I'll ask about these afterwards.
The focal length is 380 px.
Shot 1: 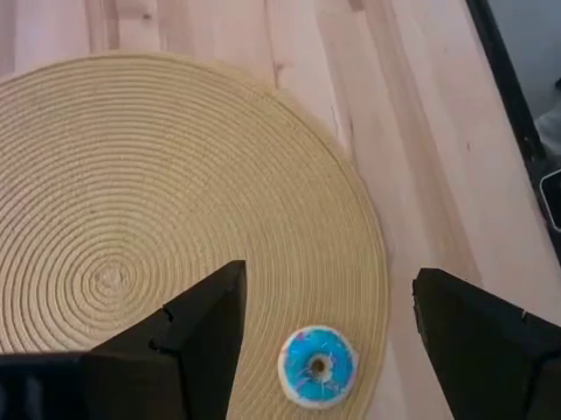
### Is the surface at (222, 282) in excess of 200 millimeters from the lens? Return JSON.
{"estimate": false}

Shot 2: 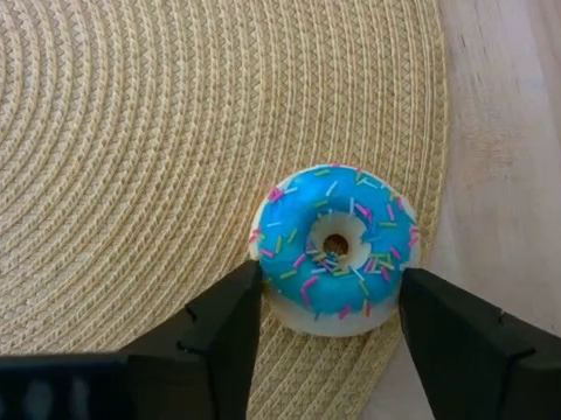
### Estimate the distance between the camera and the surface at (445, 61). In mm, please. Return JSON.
{"estimate_mm": 128}

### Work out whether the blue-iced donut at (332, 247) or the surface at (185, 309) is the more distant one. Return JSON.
{"estimate": "blue-iced donut at (332, 247)"}

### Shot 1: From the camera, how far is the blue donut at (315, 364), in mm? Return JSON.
{"estimate_mm": 234}

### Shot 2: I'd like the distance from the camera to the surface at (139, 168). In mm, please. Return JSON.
{"estimate_mm": 123}

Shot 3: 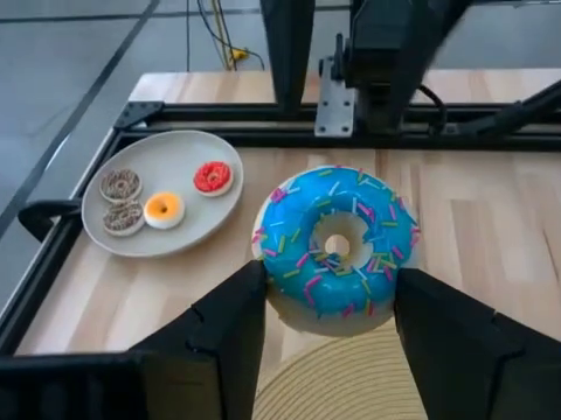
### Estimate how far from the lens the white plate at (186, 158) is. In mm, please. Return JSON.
{"estimate_mm": 516}

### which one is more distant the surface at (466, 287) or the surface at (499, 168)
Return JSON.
{"estimate": "surface at (499, 168)"}

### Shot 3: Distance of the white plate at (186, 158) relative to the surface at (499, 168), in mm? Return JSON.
{"estimate_mm": 402}

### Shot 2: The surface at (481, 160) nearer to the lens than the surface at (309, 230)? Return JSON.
{"estimate": false}

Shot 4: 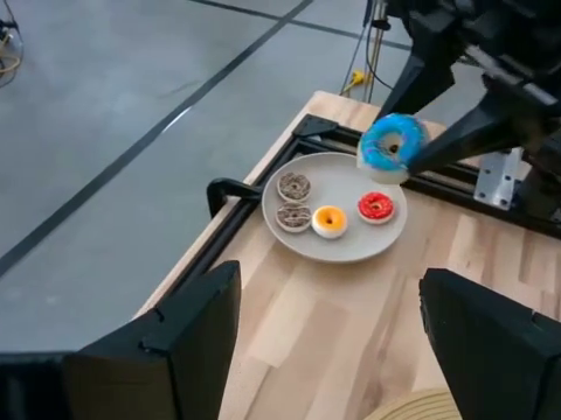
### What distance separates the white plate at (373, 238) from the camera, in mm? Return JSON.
{"estimate_mm": 498}

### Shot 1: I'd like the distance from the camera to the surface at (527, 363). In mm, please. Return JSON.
{"estimate_mm": 58}

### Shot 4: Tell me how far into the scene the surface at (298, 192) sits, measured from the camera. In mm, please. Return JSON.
{"estimate_mm": 541}

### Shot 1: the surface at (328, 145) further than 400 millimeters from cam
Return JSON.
{"estimate": false}

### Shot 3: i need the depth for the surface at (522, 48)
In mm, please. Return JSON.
{"estimate_mm": 1928}

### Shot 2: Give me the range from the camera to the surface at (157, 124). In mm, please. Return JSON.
{"estimate_mm": 125}

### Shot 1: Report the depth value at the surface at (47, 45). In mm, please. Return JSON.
{"estimate_mm": 314}

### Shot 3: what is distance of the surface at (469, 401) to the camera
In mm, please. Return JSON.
{"estimate_mm": 66}

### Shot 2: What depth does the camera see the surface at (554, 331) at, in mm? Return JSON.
{"estimate_mm": 116}

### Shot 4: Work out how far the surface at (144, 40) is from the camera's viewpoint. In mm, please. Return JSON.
{"estimate_mm": 2711}

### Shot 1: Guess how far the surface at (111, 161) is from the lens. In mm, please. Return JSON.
{"estimate_mm": 284}

